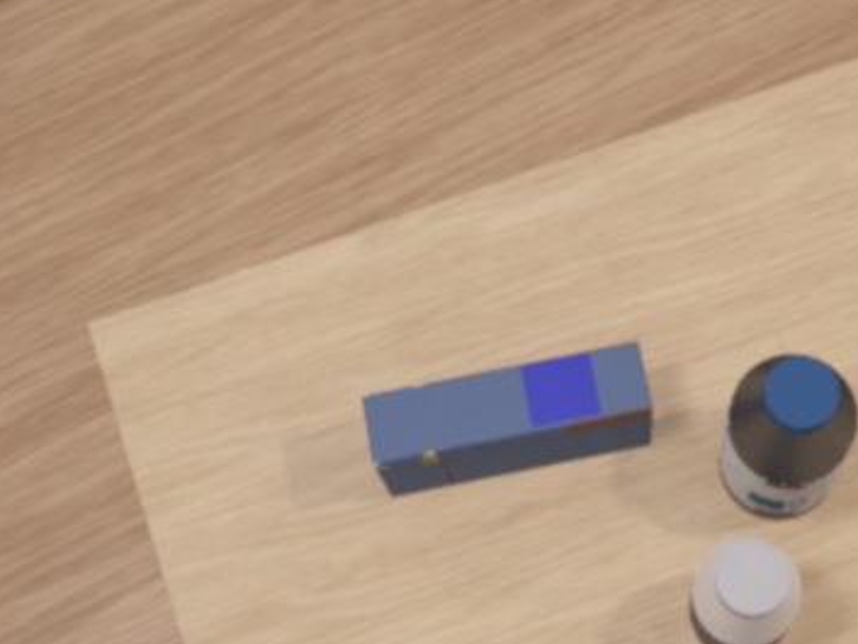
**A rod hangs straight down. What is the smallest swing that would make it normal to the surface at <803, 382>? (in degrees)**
0

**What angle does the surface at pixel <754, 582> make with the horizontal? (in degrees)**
0

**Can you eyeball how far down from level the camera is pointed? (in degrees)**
73

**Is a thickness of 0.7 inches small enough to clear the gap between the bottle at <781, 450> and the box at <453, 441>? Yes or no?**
Yes.

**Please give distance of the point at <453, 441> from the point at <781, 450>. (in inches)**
5.7

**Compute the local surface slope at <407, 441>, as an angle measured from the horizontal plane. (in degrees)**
0

